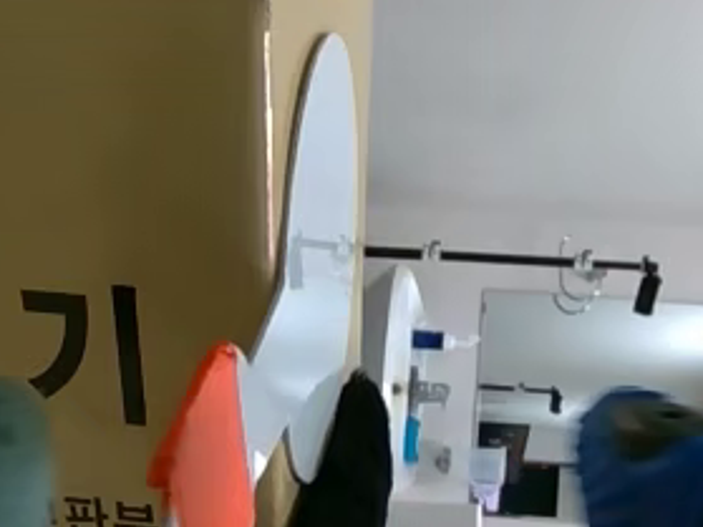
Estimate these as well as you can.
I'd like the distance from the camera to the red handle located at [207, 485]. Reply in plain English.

Depth: 0.10 metres.

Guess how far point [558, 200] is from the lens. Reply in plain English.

Estimated at 2.52 metres.

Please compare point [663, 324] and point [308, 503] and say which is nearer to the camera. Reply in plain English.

Point [308, 503] is closer to the camera.

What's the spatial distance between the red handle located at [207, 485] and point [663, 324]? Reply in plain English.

2.66 metres or so.

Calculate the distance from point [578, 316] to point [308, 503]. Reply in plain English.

Roughly 2.59 metres in a straight line.

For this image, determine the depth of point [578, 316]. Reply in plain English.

Close to 2.66 metres.

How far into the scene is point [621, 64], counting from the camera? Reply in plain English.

About 1.89 metres from the camera.

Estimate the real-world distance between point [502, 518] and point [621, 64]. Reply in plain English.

About 1.18 metres.

